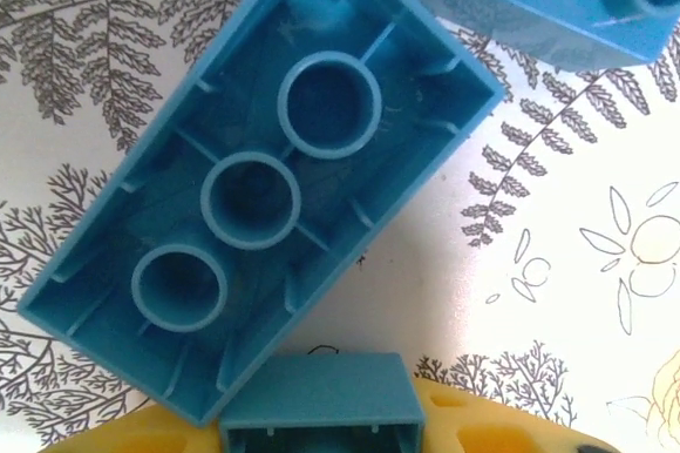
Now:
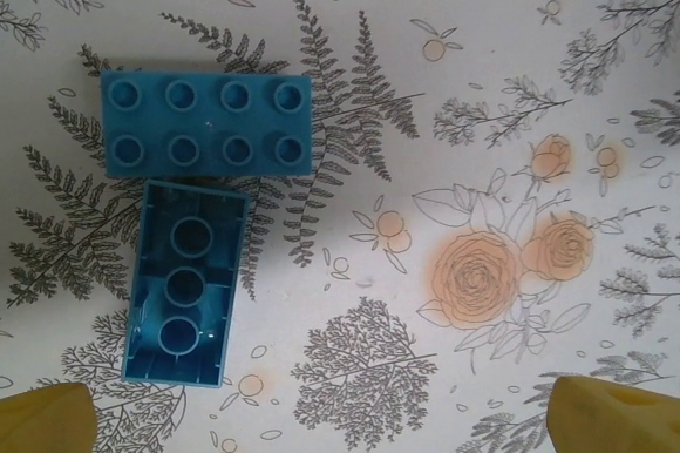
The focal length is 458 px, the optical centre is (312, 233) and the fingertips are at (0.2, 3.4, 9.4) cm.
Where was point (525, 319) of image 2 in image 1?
out of view
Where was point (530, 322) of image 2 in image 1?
out of view
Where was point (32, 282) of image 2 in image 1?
out of view
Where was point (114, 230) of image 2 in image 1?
[165, 9]
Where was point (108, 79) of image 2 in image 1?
out of view
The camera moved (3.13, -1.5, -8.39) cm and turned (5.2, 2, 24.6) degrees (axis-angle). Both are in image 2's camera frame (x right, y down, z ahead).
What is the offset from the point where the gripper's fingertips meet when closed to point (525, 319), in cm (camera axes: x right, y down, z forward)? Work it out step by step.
In image 1: out of view, so can't triangulate
Depth by eye ≈ 19.3 cm
Right of the camera = (x − centre x) × depth / focal length = (525 − 312) × 19.3 / 458 = 9.0 cm
Down from the camera = (y − centre y) × depth / focal length = (319 − 233) × 19.3 / 458 = 3.6 cm
From the fingertips = (right, down, depth) − fingertips = (9.0, 3.6, 19.3) − (0.2, 3.4, 9.4) = (8.8, 0.2, 9.9) cm
Is that point where the fingertips would close? no
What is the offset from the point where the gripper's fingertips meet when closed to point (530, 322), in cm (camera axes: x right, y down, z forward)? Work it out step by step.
In image 1: out of view, so can't triangulate
Depth by eye ≈ 19.3 cm
Right of the camera = (x − centre x) × depth / focal length = (530 − 312) × 19.3 / 458 = 9.2 cm
Down from the camera = (y − centre y) × depth / focal length = (322 − 233) × 19.3 / 458 = 3.8 cm
From the fingertips = (right, down, depth) − fingertips = (9.2, 3.8, 19.3) − (0.2, 3.4, 9.4) = (9.0, 0.4, 9.9) cm
Is that point where the fingertips would close? no
